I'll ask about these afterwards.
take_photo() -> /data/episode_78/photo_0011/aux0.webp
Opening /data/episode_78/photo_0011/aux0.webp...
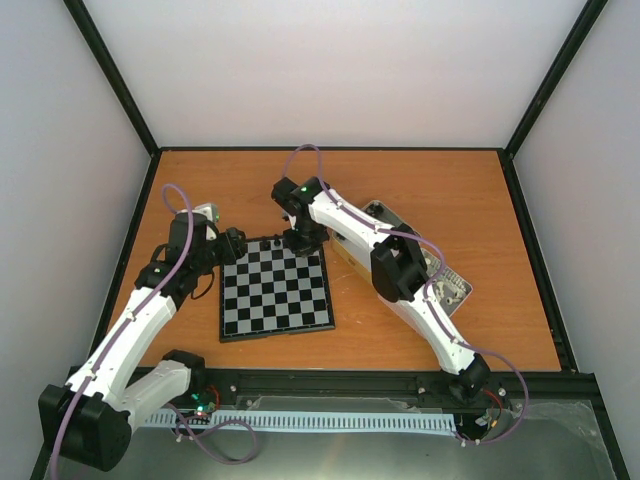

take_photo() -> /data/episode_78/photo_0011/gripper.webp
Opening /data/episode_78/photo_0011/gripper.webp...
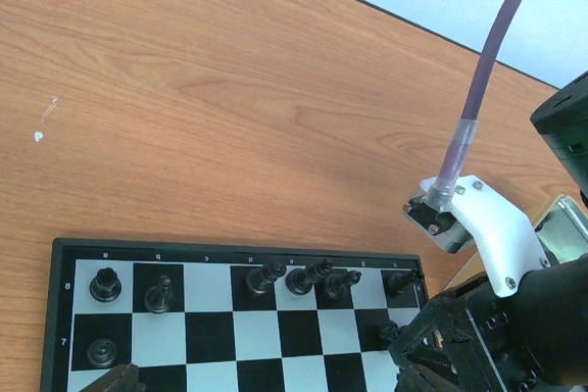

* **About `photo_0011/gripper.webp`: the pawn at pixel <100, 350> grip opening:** 1.5 cm.
